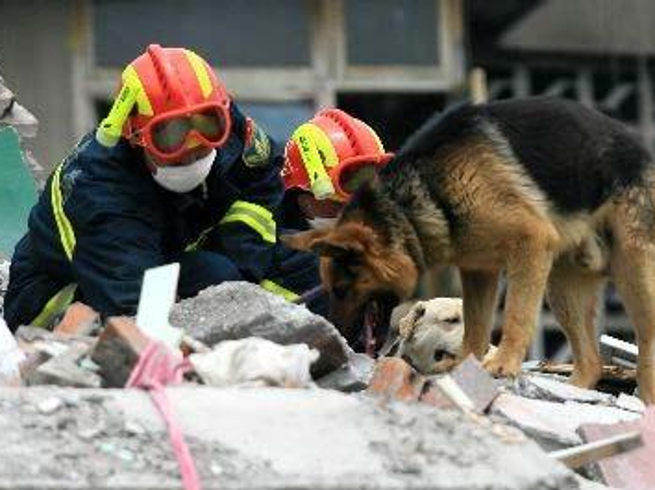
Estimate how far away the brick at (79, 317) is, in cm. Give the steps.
Opposite edges: (56, 325), (98, 325)
Actual span ≈ 13.2 cm
Span in the image = 98 − 56 = 42 px
Focal length ≈ 3440 px
Depth = focal length × actual span ÷ span in the image = 3440 × 13.2 ÷ 42 = 1081.1 cm
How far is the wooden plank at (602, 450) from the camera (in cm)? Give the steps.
Opposite edges: (555, 459), (642, 436)
Actual span ≈ 24.0 cm
Span in the image = √((642 − 555)² + (459 − 436)²) = 90 px
Depth = focal length × actual span ÷ span in the image = 3440 × 24.0 ÷ 90 = 917.3 cm
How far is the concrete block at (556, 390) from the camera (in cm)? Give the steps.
Opposite edges: (509, 381), (614, 399)
Actual span ≈ 37.1 cm
Span in the image = √((614 − 509)² + (399 − 381)²) = 107 px
Depth = focal length × actual span ÷ span in the image = 3440 × 37.1 ÷ 107 = 1192.7 cm
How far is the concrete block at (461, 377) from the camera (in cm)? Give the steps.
Opposite edges: (422, 391), (500, 391)
Actual span ≈ 22.4 cm
Span in the image = 500 − 422 = 78 px
Depth = focal length × actual span ÷ span in the image = 3440 × 22.4 ÷ 78 = 987.9 cm
